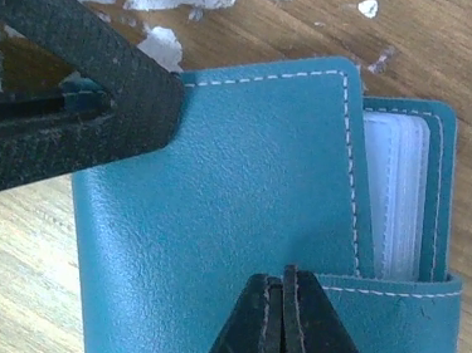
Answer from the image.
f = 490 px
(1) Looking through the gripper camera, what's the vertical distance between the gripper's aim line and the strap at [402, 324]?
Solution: 0.9 centimetres down
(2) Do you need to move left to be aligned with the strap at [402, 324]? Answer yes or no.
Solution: No
